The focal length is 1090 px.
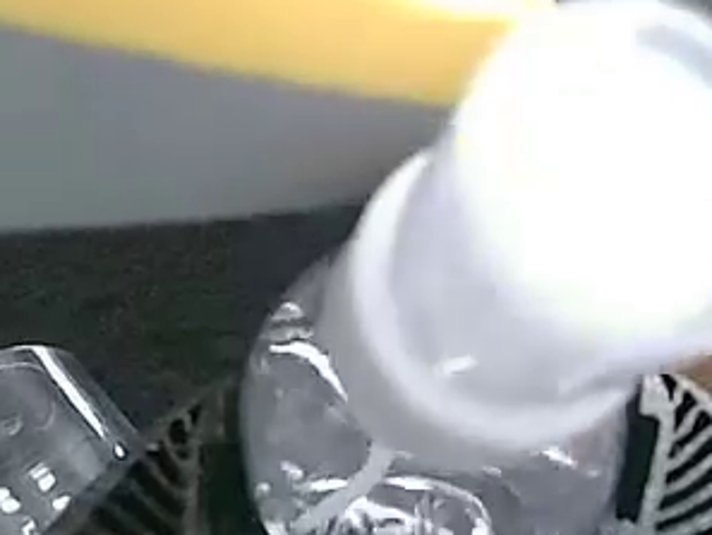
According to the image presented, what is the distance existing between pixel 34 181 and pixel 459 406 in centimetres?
4.1

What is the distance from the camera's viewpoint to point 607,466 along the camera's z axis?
0.11 m

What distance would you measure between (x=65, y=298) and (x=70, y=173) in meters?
0.24

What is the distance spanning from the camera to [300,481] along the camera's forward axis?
10.8 cm

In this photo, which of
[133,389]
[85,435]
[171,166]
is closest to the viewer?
[171,166]

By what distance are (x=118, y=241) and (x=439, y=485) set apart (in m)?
0.22

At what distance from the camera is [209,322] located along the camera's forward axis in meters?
0.29

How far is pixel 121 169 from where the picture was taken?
0.227 ft

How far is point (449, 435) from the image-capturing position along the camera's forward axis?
95 mm

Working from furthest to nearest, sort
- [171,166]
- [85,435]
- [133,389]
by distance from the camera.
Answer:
[133,389], [85,435], [171,166]

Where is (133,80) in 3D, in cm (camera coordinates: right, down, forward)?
(-1.3, -1.1, 6.6)

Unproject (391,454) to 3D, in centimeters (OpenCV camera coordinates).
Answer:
(0.3, 1.8, 10.4)

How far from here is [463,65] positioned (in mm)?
83

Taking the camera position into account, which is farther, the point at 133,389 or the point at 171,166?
the point at 133,389

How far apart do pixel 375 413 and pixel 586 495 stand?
0.03m

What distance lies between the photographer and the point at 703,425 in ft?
0.37

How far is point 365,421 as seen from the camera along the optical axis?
10.3 cm

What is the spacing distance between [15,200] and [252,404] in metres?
0.05

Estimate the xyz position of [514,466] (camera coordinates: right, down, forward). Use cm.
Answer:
(1.5, 1.9, 10.3)

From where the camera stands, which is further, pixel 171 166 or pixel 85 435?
pixel 85 435

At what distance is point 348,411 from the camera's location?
0.10 m
